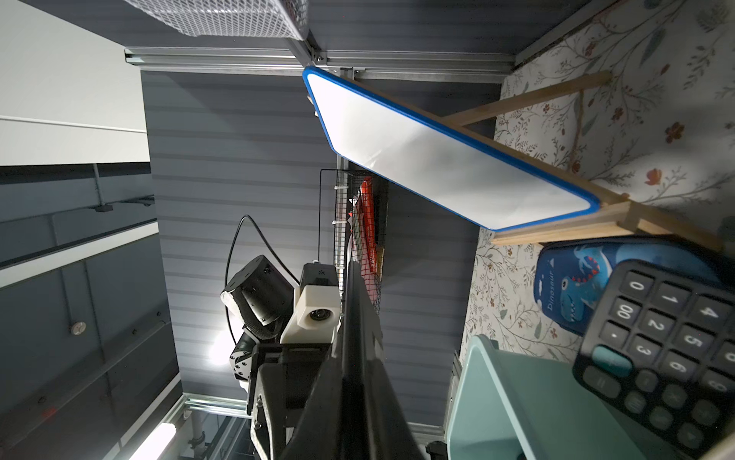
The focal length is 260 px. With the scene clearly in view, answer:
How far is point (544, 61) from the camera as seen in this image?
0.431 metres

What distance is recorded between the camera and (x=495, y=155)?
22.2cm

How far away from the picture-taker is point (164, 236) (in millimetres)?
773

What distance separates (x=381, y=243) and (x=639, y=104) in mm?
429

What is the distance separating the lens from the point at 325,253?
2.424 ft

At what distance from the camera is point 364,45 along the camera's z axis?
0.561m

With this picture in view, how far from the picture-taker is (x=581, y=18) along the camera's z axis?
0.356 metres

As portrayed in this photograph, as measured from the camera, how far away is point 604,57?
316 millimetres

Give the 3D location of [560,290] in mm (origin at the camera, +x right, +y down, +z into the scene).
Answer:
(261, 78, 328)

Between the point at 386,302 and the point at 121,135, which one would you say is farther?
the point at 121,135

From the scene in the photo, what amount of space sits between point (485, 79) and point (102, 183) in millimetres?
2602

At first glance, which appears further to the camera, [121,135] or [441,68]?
[121,135]

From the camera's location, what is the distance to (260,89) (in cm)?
65.3

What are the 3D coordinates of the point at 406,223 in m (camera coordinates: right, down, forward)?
(0.136, -0.005, 0.701)

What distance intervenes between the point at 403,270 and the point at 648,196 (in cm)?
52.3

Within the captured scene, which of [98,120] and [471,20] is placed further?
[98,120]

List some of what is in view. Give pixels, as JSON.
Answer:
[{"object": "pale mint storage box", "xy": [497, 398]}]

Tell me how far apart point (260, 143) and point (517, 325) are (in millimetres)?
699
